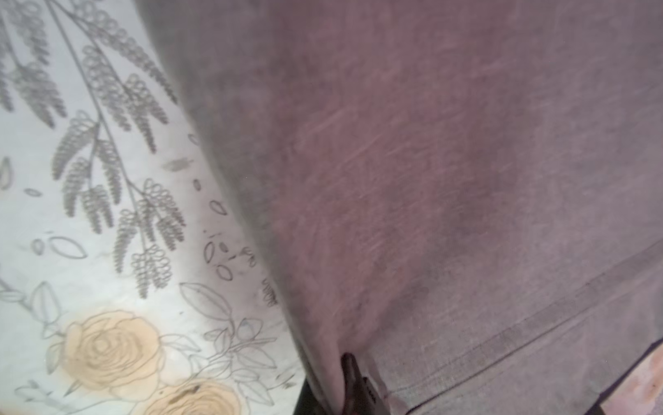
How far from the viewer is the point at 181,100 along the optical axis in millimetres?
68

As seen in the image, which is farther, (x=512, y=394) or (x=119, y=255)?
(x=512, y=394)

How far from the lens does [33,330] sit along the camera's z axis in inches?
3.11

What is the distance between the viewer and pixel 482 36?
0.074 meters

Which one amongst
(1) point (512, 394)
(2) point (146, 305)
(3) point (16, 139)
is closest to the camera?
(3) point (16, 139)

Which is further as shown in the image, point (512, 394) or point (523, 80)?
point (512, 394)

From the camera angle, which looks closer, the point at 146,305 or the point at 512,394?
the point at 146,305

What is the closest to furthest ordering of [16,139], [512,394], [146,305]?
[16,139], [146,305], [512,394]

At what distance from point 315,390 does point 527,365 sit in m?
0.100

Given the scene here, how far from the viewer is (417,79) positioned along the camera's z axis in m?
0.073

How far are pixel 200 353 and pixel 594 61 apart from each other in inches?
6.17

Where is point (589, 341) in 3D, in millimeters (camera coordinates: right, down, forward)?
(124, 60, 130)

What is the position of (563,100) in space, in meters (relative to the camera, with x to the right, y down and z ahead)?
(0.073, -0.032, 0.085)

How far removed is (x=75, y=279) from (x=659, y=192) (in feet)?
0.727

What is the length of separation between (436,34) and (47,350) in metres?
0.136

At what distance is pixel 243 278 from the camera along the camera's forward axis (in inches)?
3.74

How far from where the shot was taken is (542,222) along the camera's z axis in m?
0.098

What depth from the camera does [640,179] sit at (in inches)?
4.30

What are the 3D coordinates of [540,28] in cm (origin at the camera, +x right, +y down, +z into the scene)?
(5.9, -4.8, 7.6)

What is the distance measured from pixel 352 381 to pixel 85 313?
0.263ft

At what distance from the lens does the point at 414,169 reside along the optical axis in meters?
0.080

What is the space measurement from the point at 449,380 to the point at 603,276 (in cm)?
8.5

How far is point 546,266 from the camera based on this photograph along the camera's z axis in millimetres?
106
